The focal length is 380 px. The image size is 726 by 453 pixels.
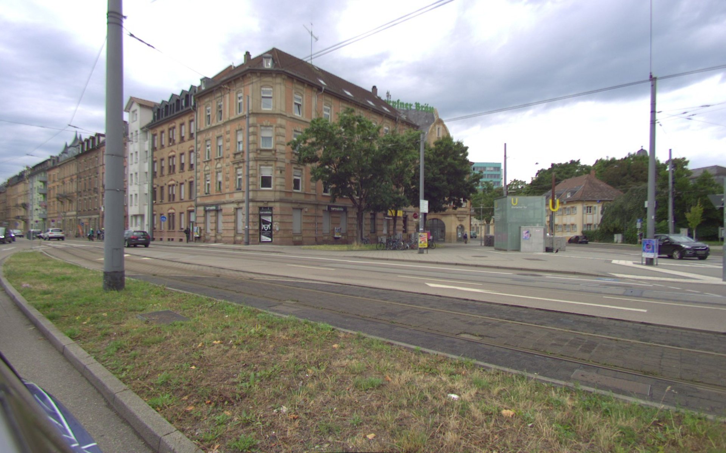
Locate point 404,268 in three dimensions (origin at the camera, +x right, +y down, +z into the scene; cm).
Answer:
(203, 181, 1634)

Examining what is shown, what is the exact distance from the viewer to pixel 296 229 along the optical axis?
3574 cm

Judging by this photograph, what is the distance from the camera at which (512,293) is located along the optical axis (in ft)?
30.3

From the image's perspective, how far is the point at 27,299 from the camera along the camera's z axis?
296 inches

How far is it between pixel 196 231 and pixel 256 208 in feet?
33.5

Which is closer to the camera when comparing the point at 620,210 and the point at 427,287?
the point at 427,287

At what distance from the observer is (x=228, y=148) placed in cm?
3619

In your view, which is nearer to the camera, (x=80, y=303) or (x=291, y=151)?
(x=80, y=303)

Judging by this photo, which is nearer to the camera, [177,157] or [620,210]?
[177,157]

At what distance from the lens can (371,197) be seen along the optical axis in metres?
31.6

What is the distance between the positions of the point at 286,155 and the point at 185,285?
83.7 feet

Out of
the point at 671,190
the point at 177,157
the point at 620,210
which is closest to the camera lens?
the point at 177,157

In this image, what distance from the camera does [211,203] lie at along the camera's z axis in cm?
3843

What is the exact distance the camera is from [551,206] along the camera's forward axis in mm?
32795

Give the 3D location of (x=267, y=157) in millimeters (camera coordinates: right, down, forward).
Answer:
(-8045, -5860, 33821)

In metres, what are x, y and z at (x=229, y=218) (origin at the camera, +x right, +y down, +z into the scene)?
(-12.25, -0.68, 36.07)

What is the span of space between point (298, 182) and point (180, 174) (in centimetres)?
1597

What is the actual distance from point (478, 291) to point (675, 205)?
59007 millimetres

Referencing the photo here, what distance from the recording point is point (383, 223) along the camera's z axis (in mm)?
46646

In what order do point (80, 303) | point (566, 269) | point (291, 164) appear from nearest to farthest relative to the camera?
point (80, 303) → point (566, 269) → point (291, 164)

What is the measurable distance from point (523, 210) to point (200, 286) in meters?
24.8

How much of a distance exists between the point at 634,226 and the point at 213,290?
63967 millimetres

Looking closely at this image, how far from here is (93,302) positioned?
7074 millimetres
